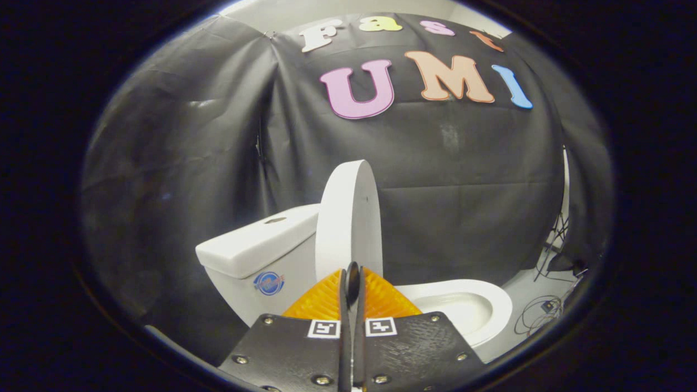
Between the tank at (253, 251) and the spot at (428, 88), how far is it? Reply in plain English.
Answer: approx 75.8 cm
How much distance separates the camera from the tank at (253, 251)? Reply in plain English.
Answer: Roughly 17.0 cm.
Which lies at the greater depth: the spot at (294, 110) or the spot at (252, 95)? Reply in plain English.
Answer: The farther one is the spot at (294, 110).
